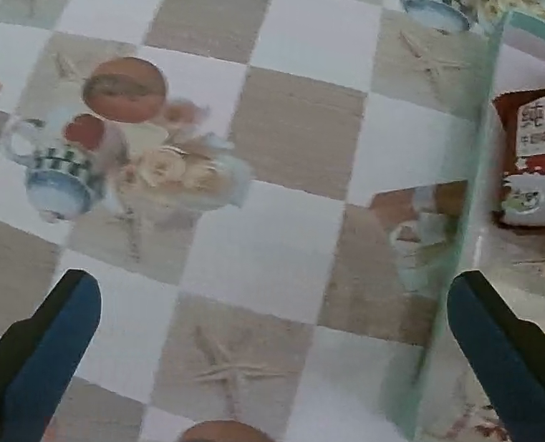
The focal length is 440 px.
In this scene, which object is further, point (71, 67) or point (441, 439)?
point (71, 67)

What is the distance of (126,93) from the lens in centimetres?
22.7

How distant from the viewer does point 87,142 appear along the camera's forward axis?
222mm

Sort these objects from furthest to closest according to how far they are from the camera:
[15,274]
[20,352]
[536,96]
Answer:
[15,274], [536,96], [20,352]

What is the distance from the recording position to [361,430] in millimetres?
192

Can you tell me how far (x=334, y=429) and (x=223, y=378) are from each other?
0.058 m

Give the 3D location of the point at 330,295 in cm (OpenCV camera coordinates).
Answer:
(2.7, 3.5, 20.5)

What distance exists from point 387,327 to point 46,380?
0.159 meters

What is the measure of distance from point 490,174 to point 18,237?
0.253 m

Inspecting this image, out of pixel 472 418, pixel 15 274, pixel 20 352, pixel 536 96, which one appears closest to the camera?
pixel 20 352

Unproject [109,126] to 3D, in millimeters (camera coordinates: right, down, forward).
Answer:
(-88, -49, 224)

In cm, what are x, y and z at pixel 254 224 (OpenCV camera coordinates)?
(-0.9, 0.2, 21.2)

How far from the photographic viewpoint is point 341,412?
0.638 ft

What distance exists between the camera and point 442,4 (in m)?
0.234

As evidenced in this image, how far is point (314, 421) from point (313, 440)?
0.010 m

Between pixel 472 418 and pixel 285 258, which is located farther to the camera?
pixel 285 258

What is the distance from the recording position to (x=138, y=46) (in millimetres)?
233

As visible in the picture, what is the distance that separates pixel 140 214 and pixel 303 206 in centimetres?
8.1

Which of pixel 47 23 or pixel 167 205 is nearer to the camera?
pixel 167 205

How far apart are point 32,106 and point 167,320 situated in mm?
147

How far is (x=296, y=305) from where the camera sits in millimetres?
205

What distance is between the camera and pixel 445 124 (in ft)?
0.721

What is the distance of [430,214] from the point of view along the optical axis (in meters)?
0.211
